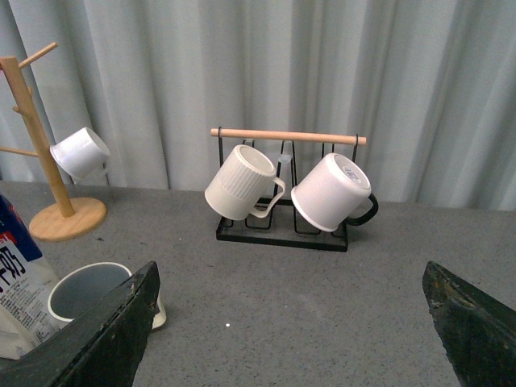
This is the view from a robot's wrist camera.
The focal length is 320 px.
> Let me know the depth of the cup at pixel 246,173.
about 470mm
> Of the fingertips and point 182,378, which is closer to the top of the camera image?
the fingertips
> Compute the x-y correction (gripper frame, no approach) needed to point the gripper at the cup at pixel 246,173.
left: 27mm / down: 136mm
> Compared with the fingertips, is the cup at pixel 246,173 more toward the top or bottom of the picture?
top
